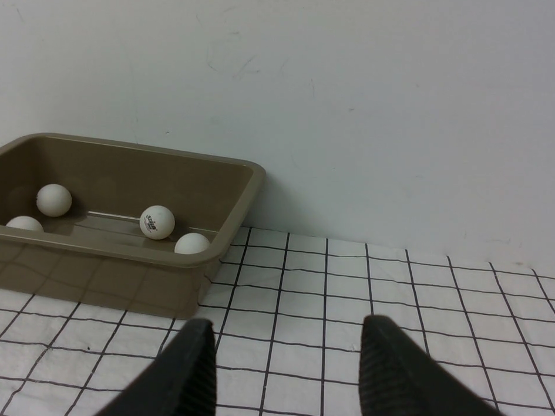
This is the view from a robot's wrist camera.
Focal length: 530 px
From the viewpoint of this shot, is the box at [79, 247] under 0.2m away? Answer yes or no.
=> No
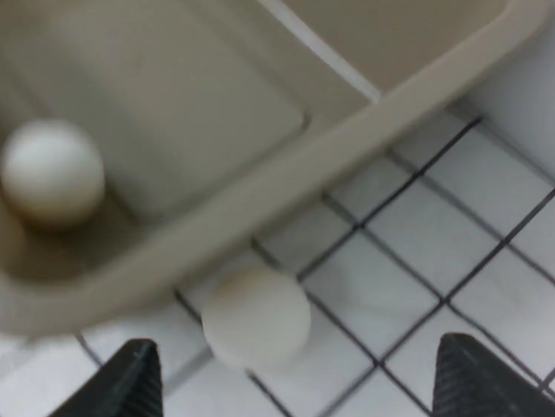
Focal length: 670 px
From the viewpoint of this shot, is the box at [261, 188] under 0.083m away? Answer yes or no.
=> No
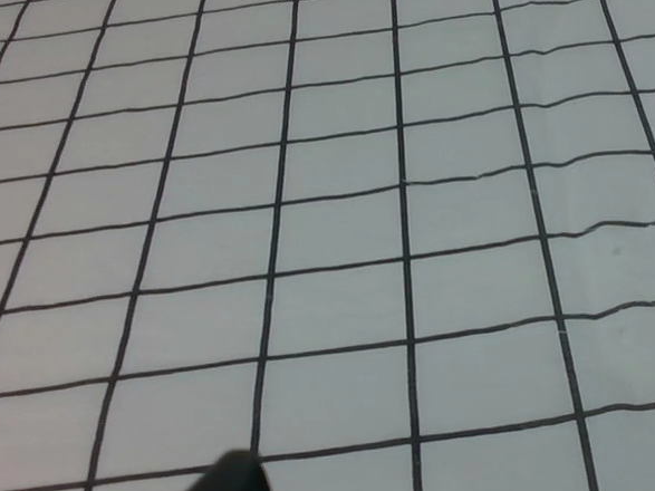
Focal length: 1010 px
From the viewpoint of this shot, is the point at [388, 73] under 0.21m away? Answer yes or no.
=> No
